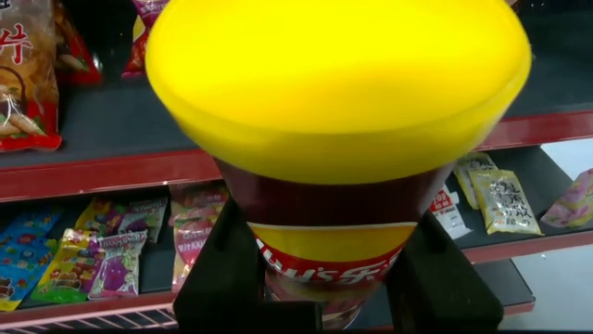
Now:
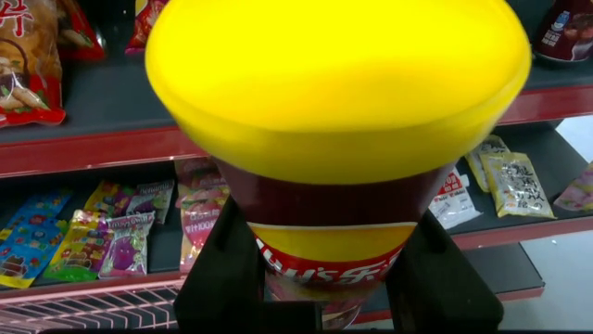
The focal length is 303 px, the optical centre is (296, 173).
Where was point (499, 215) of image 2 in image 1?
[489, 232]
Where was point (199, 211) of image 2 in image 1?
[192, 230]
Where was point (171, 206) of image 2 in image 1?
[164, 225]
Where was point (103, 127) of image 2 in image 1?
[99, 153]
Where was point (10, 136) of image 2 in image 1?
[5, 162]
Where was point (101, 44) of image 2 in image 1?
[98, 67]
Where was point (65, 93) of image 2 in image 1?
[61, 118]
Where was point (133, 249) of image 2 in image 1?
[125, 268]
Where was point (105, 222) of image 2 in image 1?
[96, 241]
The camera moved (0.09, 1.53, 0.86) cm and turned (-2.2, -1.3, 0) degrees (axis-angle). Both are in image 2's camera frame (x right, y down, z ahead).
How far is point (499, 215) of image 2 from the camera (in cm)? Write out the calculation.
In image 1: (489, 232)
Lens distortion: small
Without the rotation = (489, 232) rotated by (2.2, 1.3, 0) degrees = (497, 221)
Shift in y = 221 - 215 = 6 px, too small to triangulate
Estimated depth ≈ 72.5 cm
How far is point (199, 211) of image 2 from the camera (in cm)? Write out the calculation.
In image 1: (192, 230)
Lens distortion: small
Without the rotation = (192, 230) rotated by (2.2, 1.3, 0) degrees = (200, 218)
Shift in y = 218 - 211 = 7 px, too small to triangulate
Estimated depth ≈ 70.4 cm
